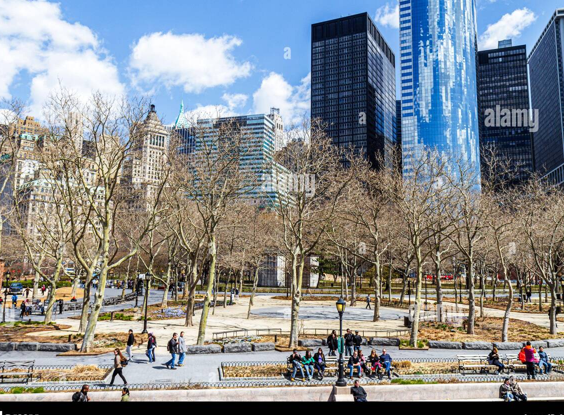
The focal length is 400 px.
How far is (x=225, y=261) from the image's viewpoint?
42449 millimetres

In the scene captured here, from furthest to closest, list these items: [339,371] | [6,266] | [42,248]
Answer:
[6,266], [42,248], [339,371]

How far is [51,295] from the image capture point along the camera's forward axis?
2785 centimetres

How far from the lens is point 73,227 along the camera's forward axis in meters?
20.3

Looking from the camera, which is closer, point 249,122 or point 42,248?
point 42,248

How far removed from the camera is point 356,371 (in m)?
16.1

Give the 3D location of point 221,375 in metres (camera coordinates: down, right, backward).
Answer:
(6.55, -2.34, -15.50)

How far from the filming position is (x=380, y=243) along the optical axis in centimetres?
4216

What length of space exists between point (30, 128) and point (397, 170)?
23.5m

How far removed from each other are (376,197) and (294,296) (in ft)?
65.8

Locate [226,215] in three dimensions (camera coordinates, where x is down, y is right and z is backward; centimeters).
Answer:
(78, -521, -3755)

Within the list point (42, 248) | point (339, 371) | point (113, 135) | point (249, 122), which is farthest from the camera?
point (249, 122)

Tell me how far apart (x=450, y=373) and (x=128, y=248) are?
5443cm

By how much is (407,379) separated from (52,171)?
68.2 ft

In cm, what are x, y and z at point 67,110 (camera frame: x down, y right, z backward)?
(-496, -1092, -2040)

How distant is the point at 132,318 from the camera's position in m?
31.7

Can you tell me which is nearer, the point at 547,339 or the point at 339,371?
the point at 339,371

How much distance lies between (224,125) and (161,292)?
45.7 m

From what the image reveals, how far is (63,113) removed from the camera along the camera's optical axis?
2020cm

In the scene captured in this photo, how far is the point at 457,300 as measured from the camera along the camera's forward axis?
49.2 meters

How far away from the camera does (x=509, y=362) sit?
57.4ft

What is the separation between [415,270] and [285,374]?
117 ft

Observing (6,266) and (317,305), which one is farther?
(6,266)
